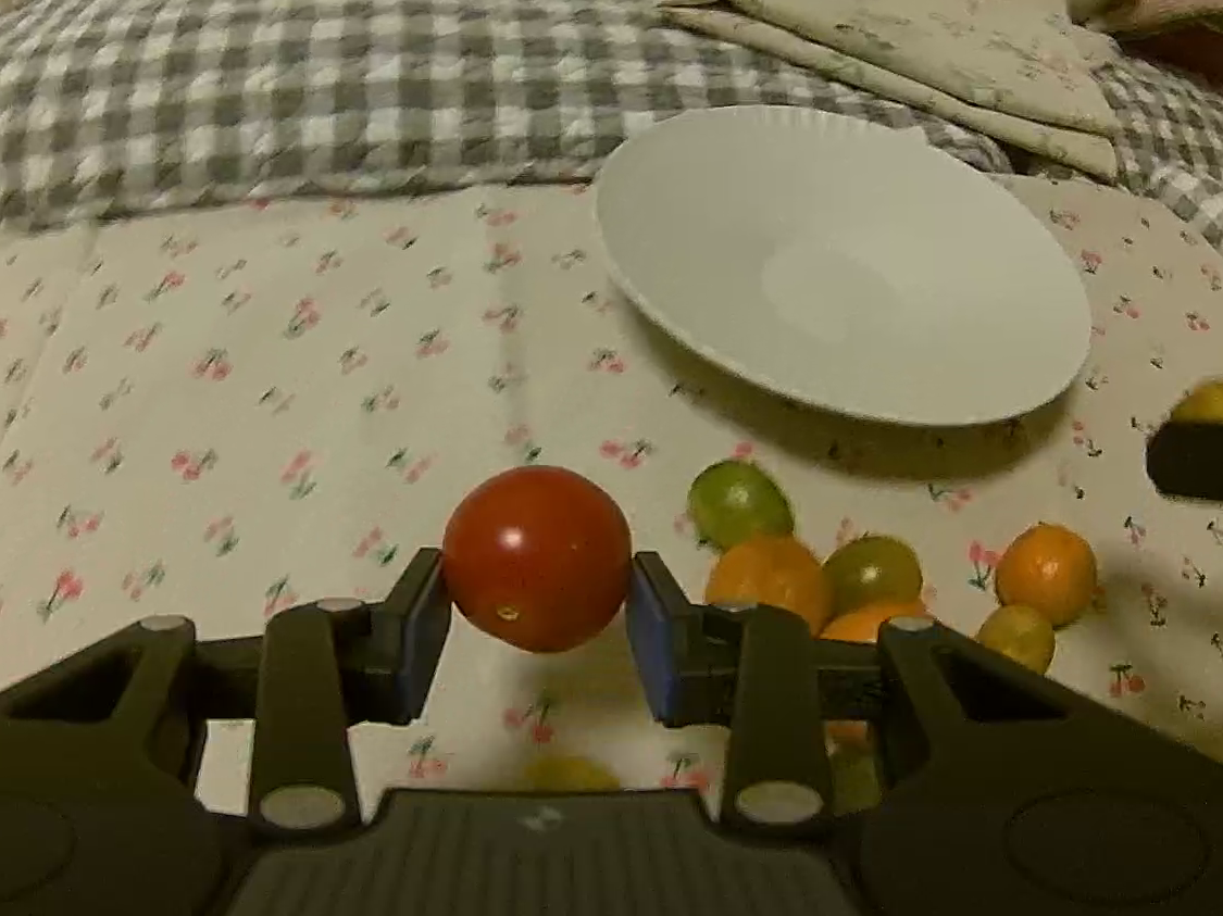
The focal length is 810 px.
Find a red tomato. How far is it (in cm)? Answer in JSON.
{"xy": [535, 555], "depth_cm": 13.6}
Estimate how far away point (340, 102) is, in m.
0.370
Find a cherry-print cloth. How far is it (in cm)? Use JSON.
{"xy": [170, 409], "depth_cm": 28.2}
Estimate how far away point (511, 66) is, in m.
0.387
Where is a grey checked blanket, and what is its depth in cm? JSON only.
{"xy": [290, 61], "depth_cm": 37.4}
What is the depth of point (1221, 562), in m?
0.231
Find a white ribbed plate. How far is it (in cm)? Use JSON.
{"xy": [841, 264], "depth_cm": 35.1}
